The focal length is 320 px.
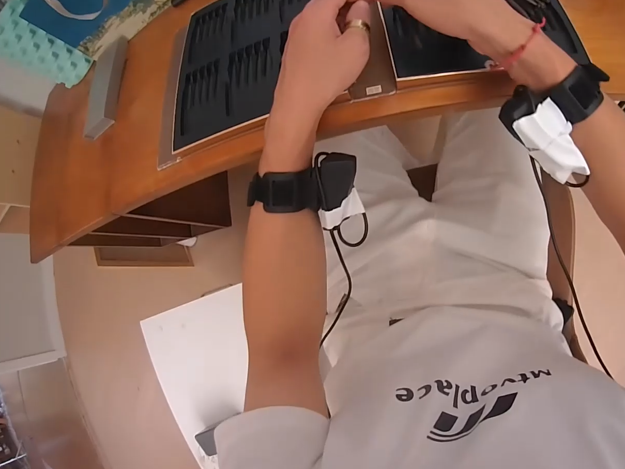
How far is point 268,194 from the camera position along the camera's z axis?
0.270 m

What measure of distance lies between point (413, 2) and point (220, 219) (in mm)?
496

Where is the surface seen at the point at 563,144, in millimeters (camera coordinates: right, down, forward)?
(181, -71, 174)

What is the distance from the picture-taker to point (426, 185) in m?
0.524

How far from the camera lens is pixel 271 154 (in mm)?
261

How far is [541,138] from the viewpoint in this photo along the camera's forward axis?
0.178 m

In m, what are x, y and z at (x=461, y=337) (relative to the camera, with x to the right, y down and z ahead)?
(0.145, 0.105, 0.280)

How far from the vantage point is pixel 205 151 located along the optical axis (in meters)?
0.362

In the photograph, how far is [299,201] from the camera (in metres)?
0.282

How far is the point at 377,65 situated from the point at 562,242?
0.424 m

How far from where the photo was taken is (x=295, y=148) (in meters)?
0.257

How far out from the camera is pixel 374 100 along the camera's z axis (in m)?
0.297

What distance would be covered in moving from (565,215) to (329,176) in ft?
1.404

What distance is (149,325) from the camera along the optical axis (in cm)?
65.3

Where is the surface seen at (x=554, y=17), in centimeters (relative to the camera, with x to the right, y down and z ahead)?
(25.6, -26.5, 22.3)
